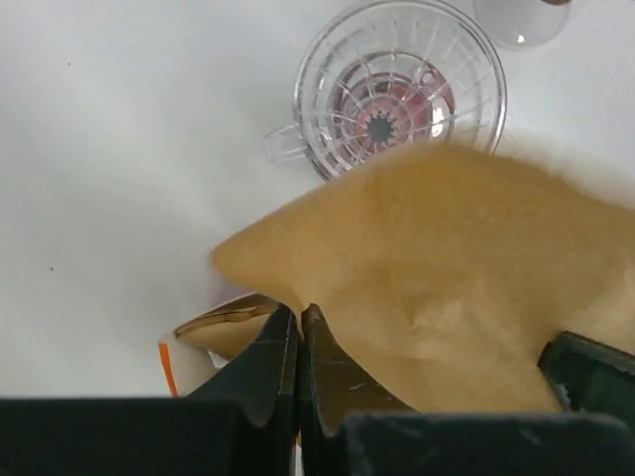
Seen from the camera, the spot at pixel (259, 339) lies at a depth of 10.9 centimeters.
The spot at pixel (204, 56) sits 44.5 centimeters from the camera.
The spot at pixel (519, 189) appears at a camera distance of 15.1 centimeters.
Going straight from the spot at pixel (271, 80) to the spot at pixel (204, 56) covers 6.6 centimeters.
Measured in 3D, the distance from the spot at pixel (259, 339) to the spot at pixel (238, 182) is 35.8 centimeters.
